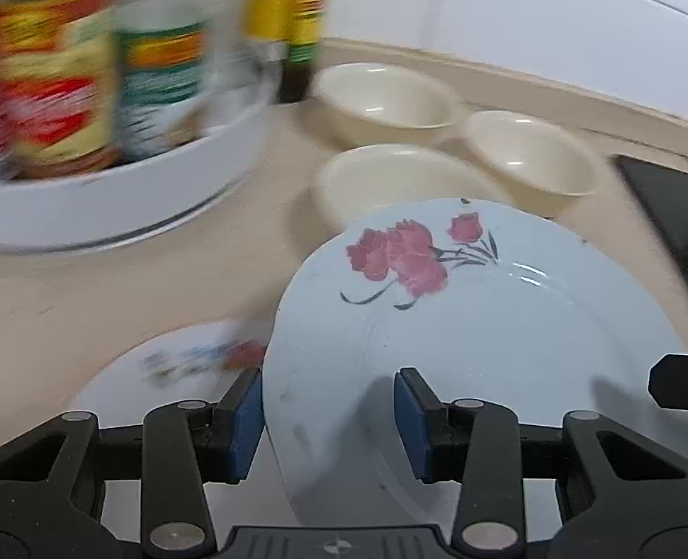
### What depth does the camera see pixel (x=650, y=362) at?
18.9 cm

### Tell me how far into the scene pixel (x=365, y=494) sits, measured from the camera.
13.9 cm

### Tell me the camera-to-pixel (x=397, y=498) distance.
14.2 cm

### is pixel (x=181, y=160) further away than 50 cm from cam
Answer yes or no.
no

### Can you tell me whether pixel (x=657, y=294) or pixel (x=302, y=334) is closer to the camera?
pixel (x=302, y=334)

